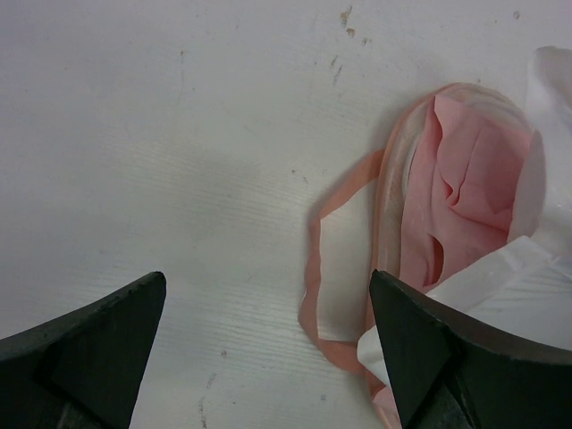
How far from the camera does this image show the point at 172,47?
26.2 centimetres

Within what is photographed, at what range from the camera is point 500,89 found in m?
0.335

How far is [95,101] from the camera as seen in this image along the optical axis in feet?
0.816

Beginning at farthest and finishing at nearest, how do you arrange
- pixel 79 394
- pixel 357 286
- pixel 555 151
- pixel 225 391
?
1. pixel 357 286
2. pixel 225 391
3. pixel 555 151
4. pixel 79 394

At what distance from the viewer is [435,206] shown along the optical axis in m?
0.273

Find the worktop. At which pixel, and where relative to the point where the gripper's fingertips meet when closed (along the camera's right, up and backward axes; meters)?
(179, 134), offset (-0.077, 0.087, -0.114)

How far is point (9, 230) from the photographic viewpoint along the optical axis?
235mm

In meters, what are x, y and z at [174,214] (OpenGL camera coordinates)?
(-0.088, 0.002, -0.260)

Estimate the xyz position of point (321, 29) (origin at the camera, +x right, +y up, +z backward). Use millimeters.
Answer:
(25, 158, -291)

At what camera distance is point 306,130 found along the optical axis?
0.286 meters

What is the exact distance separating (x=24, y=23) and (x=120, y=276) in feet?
0.615

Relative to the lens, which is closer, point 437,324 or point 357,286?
point 437,324

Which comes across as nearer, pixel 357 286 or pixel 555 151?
pixel 555 151

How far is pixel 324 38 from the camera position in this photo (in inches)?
11.49

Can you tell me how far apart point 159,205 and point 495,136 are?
27.6 cm

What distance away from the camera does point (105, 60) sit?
0.823 feet

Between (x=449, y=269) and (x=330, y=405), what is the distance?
0.484 ft

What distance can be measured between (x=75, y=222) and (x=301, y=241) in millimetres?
167
